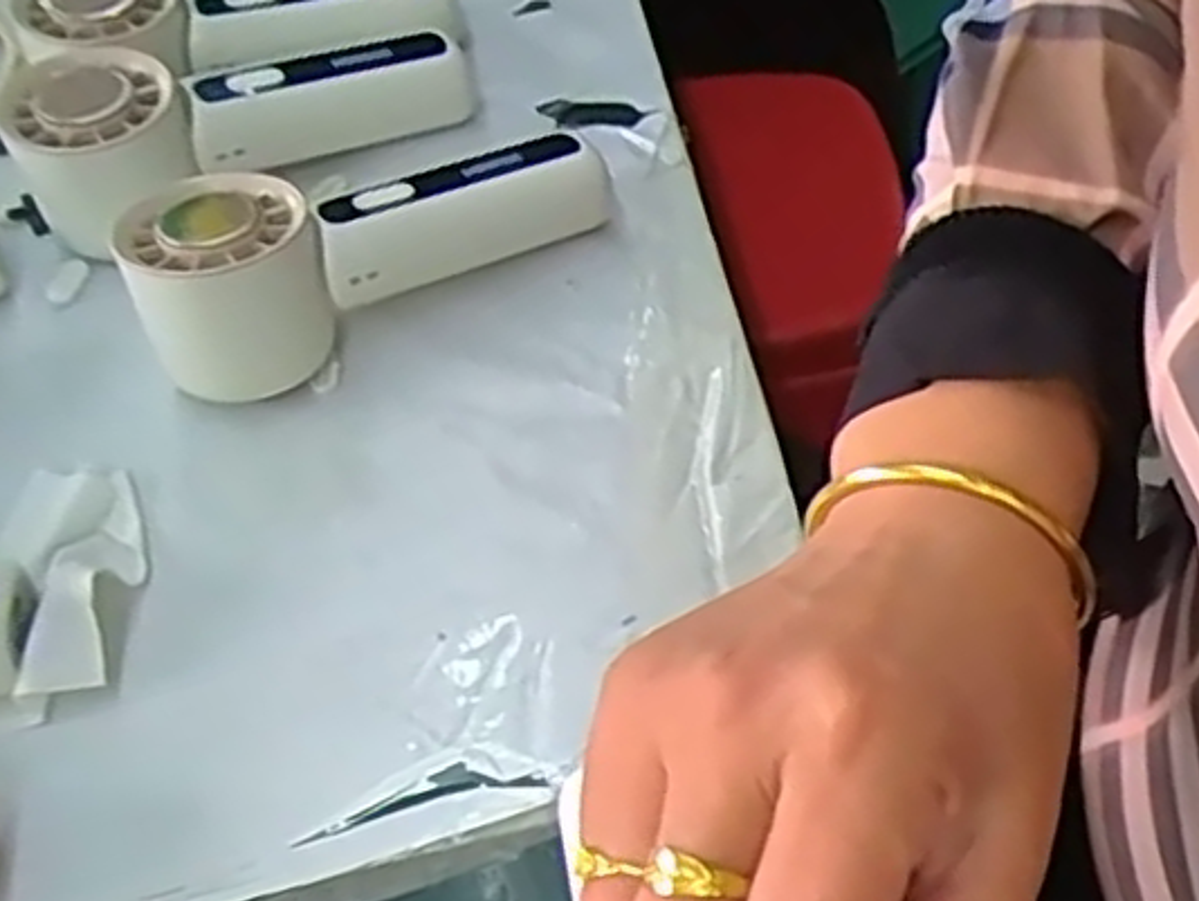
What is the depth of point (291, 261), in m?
0.41
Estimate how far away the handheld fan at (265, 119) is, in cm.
48.2
